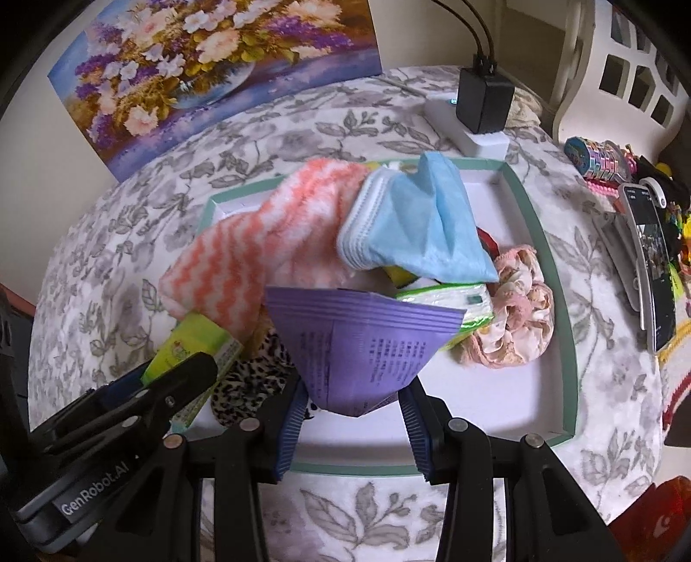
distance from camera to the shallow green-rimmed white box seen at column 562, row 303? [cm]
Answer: 14.3 cm
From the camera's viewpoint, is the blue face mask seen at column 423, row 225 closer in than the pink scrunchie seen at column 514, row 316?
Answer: yes
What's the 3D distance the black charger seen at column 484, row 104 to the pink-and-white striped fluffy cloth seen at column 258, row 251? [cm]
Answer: 23.1 cm
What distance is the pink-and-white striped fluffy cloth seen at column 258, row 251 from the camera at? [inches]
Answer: 5.5 in
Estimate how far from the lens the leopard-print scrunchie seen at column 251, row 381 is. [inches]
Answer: 5.9 in
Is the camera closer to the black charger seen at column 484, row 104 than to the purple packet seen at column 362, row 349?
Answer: no
